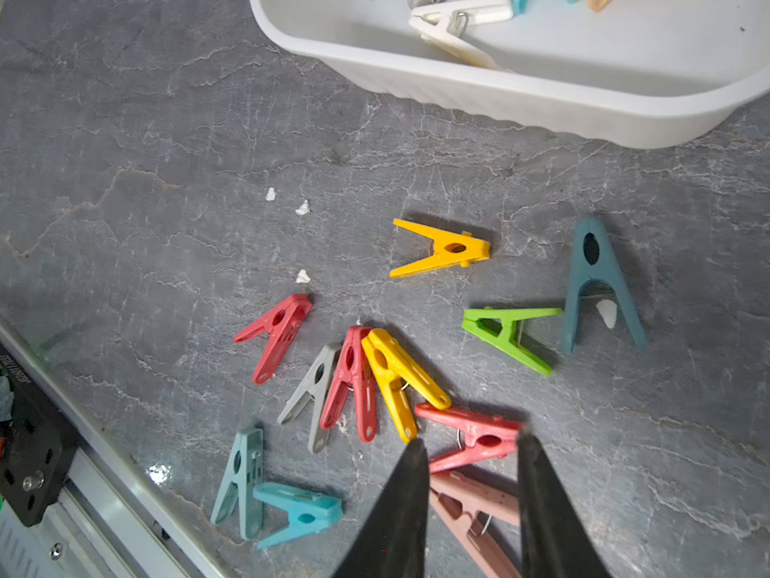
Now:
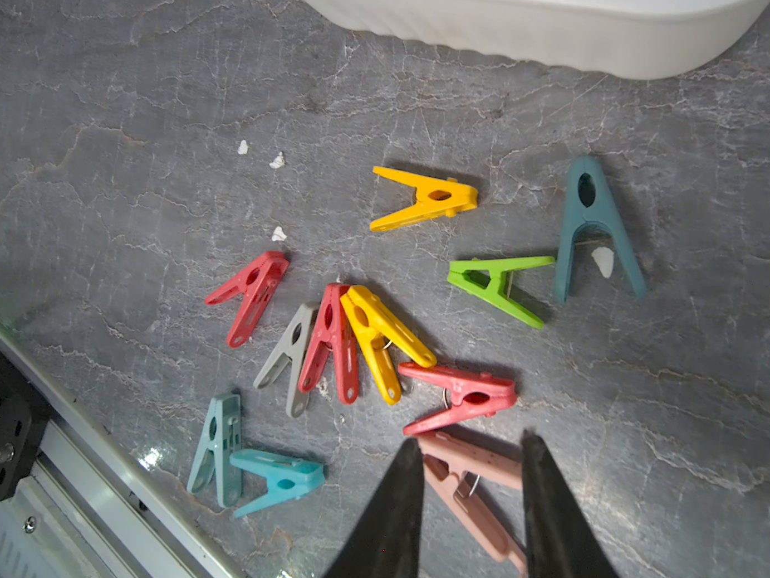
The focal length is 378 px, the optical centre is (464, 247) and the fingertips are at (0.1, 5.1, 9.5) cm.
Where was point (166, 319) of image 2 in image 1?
[193, 354]
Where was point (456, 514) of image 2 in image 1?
[468, 552]
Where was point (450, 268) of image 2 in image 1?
[464, 315]
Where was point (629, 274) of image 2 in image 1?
[631, 327]
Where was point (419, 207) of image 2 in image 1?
[436, 258]
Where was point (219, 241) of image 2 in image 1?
[246, 281]
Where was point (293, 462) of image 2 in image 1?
[313, 497]
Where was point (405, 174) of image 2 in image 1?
[422, 227]
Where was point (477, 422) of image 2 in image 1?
[489, 463]
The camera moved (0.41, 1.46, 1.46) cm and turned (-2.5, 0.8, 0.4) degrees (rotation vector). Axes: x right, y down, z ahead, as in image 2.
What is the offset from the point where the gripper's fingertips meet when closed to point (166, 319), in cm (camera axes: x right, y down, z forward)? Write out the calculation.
In image 1: (193, 354)
Lens distortion: small
Corrected for the turn = (193, 354) rotated by (2.5, -0.8, -0.4) degrees = (189, 339)
Shift in x = 189 - 166 = 23 px
Pixels from centre = 189 - 464 = -275 px
Depth = (focal length · move right - pixels from centre · move ahead) / shift = (378 · 0.41 - (-275) · 1.46) / 23 = (154.98 - (-401.5)) / 23 = 556.48 / 23 = 24.2 cm
Right of the camera ≈ -19.2 cm
Down from the camera ≈ 4.3 cm
From the fingertips = (right, down, depth) - fingertips = (-19.2, 4.3, 24.2) - (0.1, 5.1, 9.5) = (-19.3, -0.8, 14.7) cm
If I closed now, would that point be between the fingertips? no
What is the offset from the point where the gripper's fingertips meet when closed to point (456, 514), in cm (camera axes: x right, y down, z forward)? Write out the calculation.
In image 1: (468, 552)
Lens distortion: small, but non-square pixels can throw off triangulation
Depth by eye ≈ 17.4 cm
Right of the camera ≈ -0.4 cm
Down from the camera ≈ 11.5 cm
From the fingertips = (right, down, depth) - fingertips = (-0.4, 11.5, 17.4) - (0.1, 5.1, 9.5) = (-0.5, 6.4, 7.9) cm
If I closed now, would that point be between the fingertips? no
